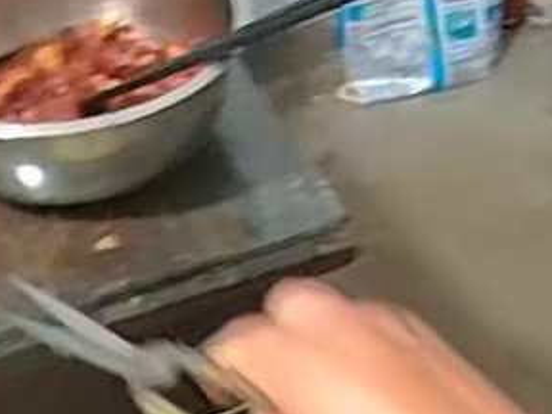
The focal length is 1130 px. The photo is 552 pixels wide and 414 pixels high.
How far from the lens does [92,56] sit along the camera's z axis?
2.111ft

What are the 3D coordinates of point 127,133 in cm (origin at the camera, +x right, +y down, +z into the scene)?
(-7.7, -3.9, 59.7)

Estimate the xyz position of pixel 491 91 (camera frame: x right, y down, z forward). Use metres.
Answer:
(0.396, -0.213, 2.053)

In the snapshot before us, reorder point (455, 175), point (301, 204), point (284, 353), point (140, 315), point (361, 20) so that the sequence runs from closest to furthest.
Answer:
point (284, 353) < point (140, 315) < point (301, 204) < point (361, 20) < point (455, 175)

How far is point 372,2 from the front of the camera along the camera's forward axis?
1901mm

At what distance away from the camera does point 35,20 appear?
2.092 ft

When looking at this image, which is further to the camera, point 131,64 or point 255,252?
point 131,64

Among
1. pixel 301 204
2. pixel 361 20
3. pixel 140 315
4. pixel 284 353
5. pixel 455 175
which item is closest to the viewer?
pixel 284 353

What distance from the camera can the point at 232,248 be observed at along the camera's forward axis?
0.585 m

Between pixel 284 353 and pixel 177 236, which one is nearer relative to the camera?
pixel 284 353

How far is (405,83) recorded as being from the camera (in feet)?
6.470

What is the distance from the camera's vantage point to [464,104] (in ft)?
6.910

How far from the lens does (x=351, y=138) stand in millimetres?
2272

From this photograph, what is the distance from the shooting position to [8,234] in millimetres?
600

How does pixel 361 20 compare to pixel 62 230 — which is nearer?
pixel 62 230

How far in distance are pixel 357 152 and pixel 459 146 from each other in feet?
0.765

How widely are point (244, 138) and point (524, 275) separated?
4.786 ft

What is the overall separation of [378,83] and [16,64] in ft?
4.506

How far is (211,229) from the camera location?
0.595m

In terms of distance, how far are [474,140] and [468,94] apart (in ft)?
0.288

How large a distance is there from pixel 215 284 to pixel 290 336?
0.171 metres

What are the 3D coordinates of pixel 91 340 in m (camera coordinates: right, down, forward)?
(-0.068, 0.049, 0.428)

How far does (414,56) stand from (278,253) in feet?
4.667
